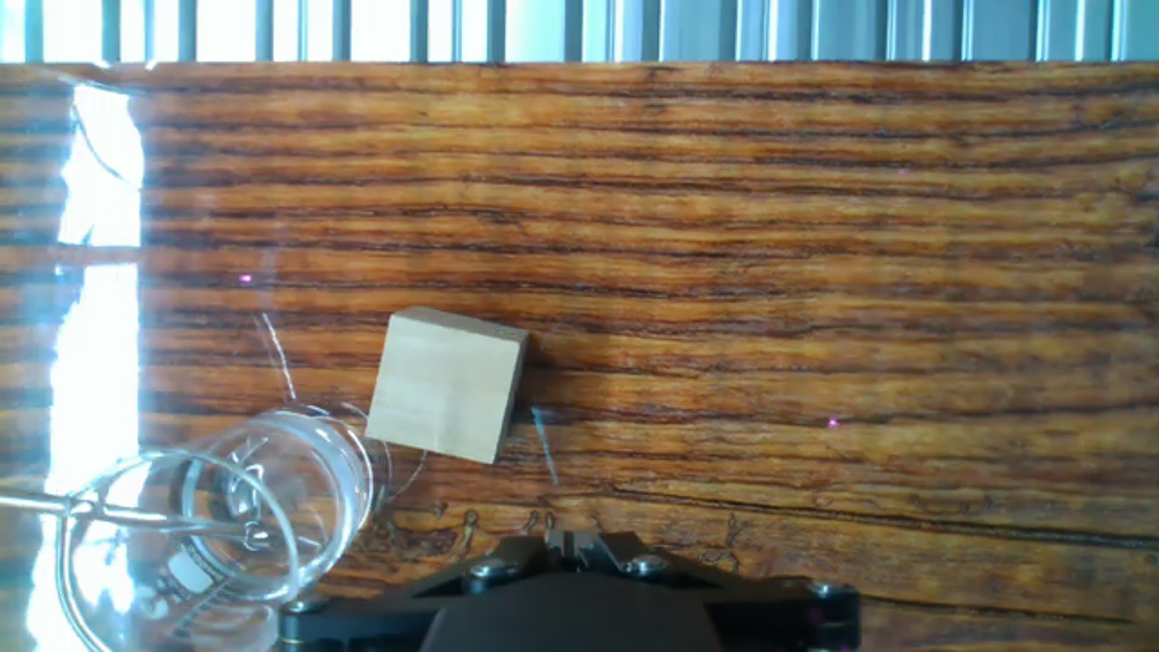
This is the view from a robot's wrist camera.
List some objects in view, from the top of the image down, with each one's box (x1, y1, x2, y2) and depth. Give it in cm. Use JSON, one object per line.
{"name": "light wooden block", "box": [366, 308, 527, 464], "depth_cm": 36.5}
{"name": "clear glass cup", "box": [56, 406, 377, 650], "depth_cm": 39.6}

